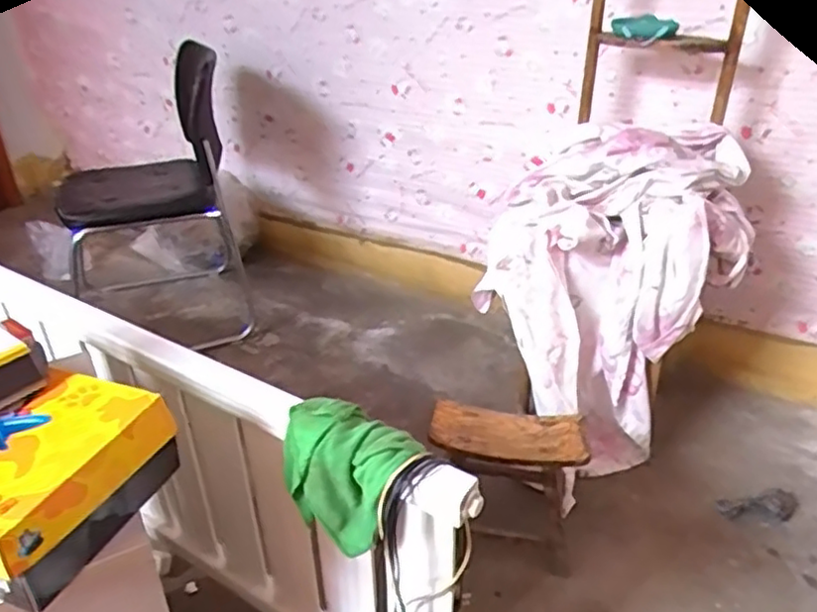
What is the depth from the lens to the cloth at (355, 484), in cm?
74.9
